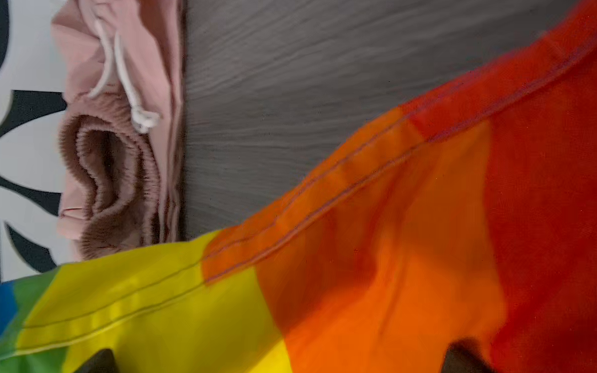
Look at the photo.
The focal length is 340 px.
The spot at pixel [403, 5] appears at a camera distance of 10.0 centimeters.
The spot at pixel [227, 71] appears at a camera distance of 18.0 centimeters.
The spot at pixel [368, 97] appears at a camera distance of 11.3 centimeters.
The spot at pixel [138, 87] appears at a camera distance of 23.8 centimeters.
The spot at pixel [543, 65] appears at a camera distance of 7.6 centimeters.
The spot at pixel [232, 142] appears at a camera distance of 18.3 centimeters.
